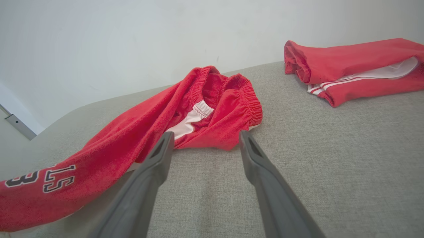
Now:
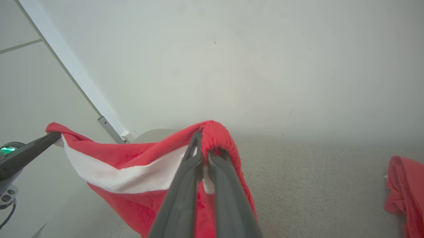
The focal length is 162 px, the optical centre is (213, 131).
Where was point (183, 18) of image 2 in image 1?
out of view
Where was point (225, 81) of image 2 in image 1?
[151, 35]
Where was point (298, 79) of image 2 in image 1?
[215, 23]
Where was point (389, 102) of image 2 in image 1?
[281, 35]
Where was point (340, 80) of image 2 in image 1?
[245, 20]
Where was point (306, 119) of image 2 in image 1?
[228, 63]
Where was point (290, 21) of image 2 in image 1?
out of view
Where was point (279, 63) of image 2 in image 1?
[197, 9]
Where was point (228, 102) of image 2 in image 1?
[158, 58]
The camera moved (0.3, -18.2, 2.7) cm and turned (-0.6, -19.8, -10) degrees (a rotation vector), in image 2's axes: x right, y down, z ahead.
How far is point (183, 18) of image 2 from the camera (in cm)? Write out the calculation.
Same point in image 1: out of view, so can't triangulate
Estimated depth ~ 49.4 cm
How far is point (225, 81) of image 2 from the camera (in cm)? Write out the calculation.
Same point in image 1: (151, 35)
Lens distortion: small
Without the rotation = (151, 35) rotated by (0.6, 19.8, 10) degrees = (226, 33)
Parallax in y = 33 - 81 = -48 px
Pixels from centre = 33 - 131 = -98 px
Depth = (focal length * move down - pixels from centre * move ahead) / parallax = (162 * (-18.2) - (-98) * 2.7) / (-48) = (-2948.4 - (-264.6)) / (-48) = -2683.8 / (-48) = 55.9 cm
